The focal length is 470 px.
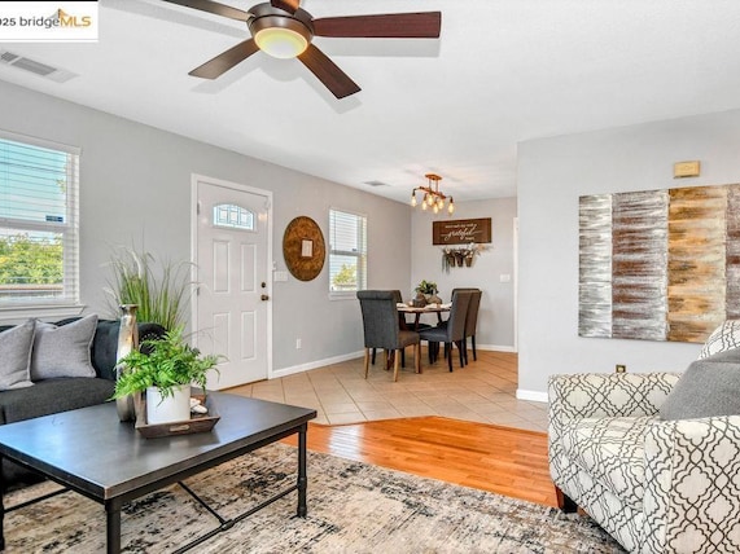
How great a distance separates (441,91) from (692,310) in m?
2.44

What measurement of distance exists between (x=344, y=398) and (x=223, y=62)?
296 centimetres

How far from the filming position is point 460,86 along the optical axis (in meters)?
2.97

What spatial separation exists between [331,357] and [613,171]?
12.4 feet

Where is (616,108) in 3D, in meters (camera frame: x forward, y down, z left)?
(3.29, -1.20, -1.75)

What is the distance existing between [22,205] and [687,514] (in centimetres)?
381

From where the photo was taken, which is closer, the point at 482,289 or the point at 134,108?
the point at 134,108

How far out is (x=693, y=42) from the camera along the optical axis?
2367 mm

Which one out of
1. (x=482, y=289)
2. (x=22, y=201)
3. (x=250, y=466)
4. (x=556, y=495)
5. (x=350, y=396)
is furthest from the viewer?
(x=482, y=289)

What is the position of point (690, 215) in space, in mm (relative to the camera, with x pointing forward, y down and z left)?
(3430, -458, -2387)

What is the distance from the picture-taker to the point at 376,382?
4832 millimetres

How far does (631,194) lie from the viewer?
3632mm

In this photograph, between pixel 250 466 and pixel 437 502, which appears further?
pixel 250 466

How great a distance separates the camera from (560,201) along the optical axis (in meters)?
3.94

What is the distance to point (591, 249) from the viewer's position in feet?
12.4

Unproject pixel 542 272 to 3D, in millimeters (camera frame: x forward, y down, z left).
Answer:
(4024, -39, -1494)

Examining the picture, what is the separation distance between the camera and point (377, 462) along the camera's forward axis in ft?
8.83

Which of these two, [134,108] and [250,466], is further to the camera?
[134,108]

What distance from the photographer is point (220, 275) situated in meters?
4.48

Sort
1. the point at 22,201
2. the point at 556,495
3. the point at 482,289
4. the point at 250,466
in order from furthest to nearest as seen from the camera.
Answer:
the point at 482,289 → the point at 22,201 → the point at 250,466 → the point at 556,495

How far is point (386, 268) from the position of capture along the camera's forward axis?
7046 millimetres

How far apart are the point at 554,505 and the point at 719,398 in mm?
892

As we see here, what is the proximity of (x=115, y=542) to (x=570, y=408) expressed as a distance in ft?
5.78
